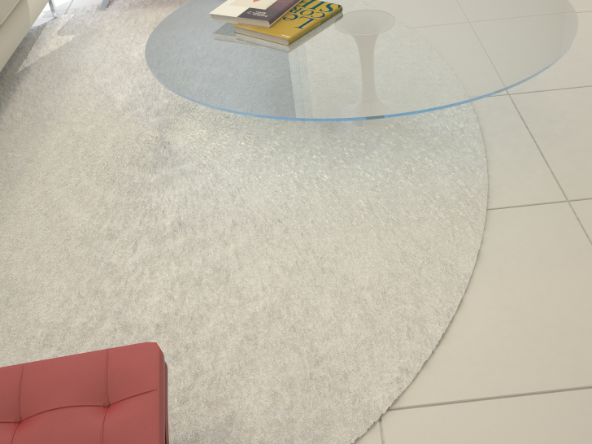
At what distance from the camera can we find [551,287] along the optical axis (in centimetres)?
200

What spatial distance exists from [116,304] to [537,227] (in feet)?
4.18

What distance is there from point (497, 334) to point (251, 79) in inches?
42.3

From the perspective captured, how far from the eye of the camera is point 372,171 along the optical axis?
98.0 inches

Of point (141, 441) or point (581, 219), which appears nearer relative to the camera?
point (141, 441)

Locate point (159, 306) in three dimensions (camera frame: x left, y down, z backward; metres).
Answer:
(0.39, 0.24, -2.11)

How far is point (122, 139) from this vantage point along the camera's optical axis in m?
2.83

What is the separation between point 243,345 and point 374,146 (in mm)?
980

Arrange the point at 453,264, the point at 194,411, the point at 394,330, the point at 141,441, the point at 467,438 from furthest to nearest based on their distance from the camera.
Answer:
the point at 453,264
the point at 394,330
the point at 194,411
the point at 467,438
the point at 141,441

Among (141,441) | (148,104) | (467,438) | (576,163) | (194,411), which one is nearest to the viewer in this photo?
(141,441)

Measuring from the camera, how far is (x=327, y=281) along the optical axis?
6.91ft

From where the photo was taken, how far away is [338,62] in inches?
90.8

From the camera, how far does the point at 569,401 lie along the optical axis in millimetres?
1717

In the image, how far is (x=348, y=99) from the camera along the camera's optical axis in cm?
212

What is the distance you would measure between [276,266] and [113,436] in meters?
0.91

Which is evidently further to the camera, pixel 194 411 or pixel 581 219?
pixel 581 219

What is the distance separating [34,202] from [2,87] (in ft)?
3.29

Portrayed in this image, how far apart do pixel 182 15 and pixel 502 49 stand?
1229 millimetres

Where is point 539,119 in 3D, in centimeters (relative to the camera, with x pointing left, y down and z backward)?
(-92, -38, -265)

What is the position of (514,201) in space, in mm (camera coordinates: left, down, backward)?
(-706, -66, -2299)

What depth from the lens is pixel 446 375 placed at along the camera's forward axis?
1.82 meters

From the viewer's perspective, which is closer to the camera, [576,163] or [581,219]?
[581,219]

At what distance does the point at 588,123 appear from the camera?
2595 mm
